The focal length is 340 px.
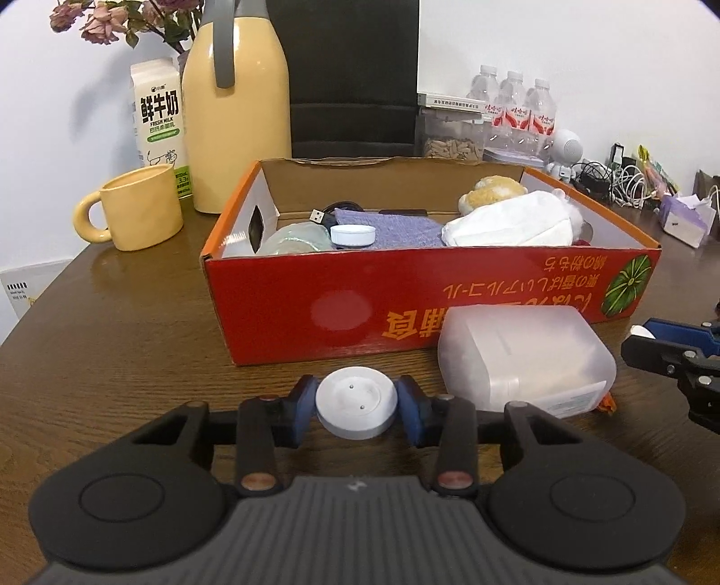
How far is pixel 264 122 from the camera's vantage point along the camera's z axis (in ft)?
1.111

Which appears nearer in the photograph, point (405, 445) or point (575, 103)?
point (405, 445)

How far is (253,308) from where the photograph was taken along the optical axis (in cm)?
15.9

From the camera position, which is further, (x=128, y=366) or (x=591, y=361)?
(x=128, y=366)

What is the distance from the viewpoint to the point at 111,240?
0.335 meters

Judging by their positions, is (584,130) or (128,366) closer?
(128,366)

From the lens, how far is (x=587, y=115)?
21.90 inches

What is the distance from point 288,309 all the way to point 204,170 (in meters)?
0.288

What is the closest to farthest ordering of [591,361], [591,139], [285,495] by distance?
[285,495] < [591,361] < [591,139]

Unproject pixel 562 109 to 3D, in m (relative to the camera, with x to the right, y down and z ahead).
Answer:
(0.453, -0.425, 0.552)

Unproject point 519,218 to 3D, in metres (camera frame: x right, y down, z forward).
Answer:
(0.124, -0.063, 0.230)

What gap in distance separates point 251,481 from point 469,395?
0.107 metres

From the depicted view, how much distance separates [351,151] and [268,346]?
404mm

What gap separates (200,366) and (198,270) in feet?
0.405

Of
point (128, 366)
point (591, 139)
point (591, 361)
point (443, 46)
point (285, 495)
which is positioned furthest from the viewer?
point (591, 139)

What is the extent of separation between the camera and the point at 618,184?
56.8cm

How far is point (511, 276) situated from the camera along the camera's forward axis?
0.554ft

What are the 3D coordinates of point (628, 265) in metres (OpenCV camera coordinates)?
(0.197, -0.026, 0.185)

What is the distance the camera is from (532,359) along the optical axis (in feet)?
0.452

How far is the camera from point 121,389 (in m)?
0.161

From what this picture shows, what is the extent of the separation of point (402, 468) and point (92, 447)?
163 mm

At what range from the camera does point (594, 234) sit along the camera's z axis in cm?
26.3

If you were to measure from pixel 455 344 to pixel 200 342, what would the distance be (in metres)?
0.155
